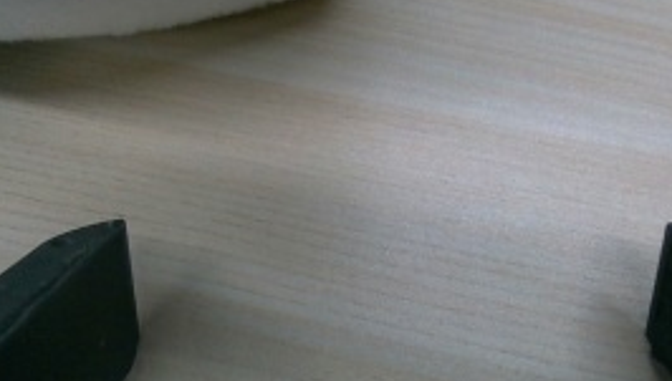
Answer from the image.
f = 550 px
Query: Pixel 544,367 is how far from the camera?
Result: ~9.5 cm
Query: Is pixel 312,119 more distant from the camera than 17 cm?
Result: no
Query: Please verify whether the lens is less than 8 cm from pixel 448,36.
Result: no
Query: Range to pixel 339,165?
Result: ~11.5 cm
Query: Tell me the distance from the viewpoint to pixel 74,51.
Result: ~13.0 cm
